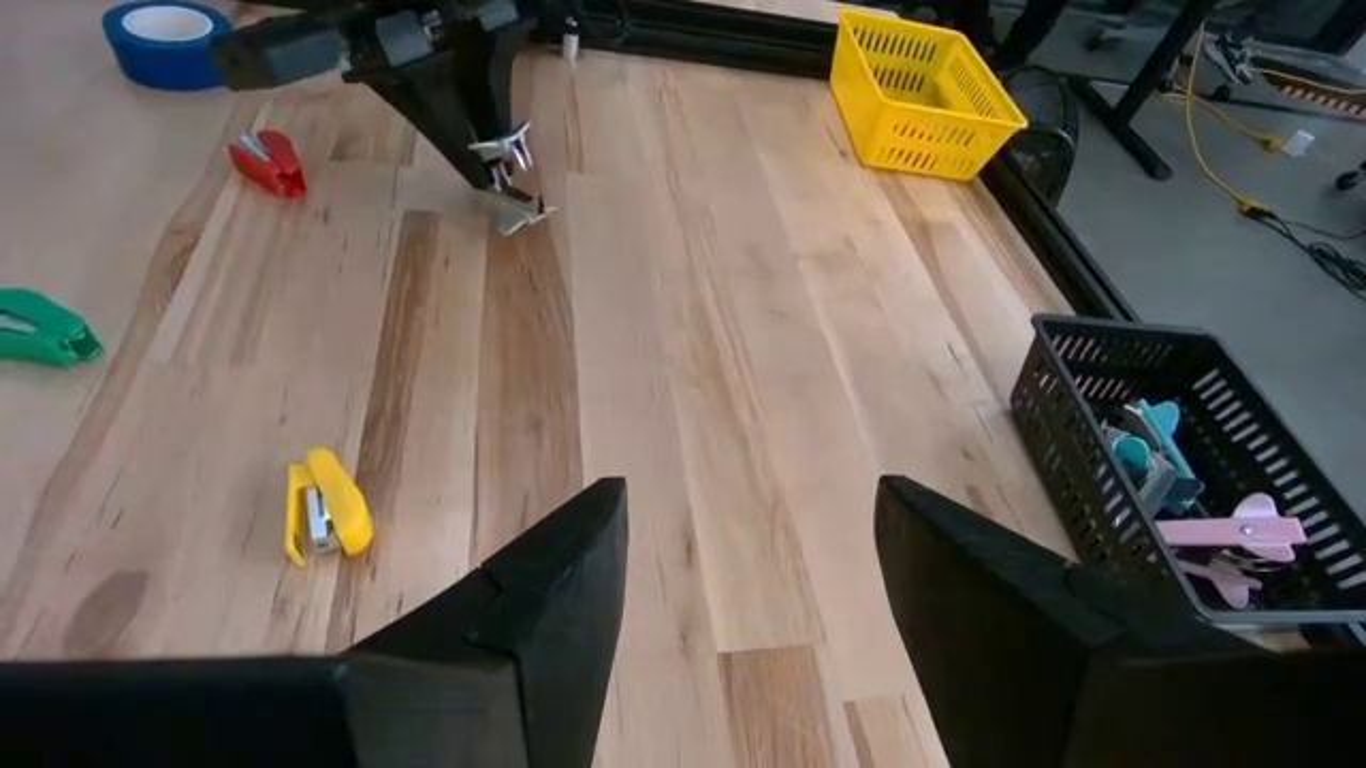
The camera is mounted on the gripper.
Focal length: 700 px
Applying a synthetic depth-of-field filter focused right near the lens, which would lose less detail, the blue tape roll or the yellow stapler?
The yellow stapler
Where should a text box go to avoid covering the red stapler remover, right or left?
Right
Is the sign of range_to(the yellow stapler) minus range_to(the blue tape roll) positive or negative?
Negative
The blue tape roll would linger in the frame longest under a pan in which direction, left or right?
Left
